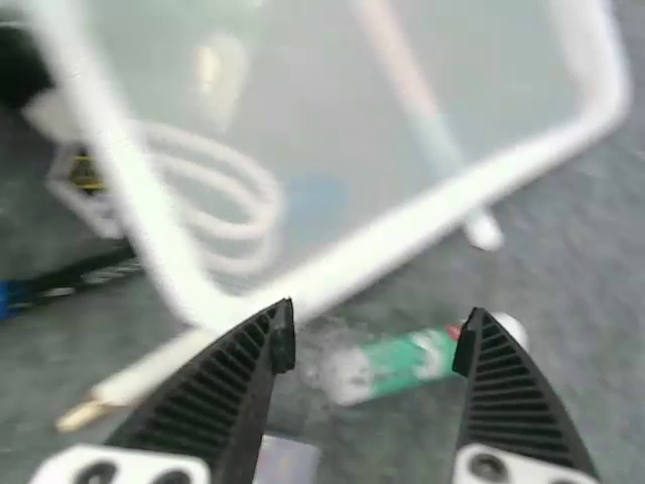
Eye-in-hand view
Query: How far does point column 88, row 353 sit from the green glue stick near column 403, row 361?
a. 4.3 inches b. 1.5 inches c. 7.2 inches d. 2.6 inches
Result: a
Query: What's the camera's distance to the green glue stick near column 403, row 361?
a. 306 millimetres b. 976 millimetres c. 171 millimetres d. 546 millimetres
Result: c
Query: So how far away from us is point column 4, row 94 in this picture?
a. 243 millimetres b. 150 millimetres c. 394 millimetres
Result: b
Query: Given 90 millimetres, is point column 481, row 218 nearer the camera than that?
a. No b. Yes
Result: a
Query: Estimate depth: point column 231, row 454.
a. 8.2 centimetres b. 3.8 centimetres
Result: a
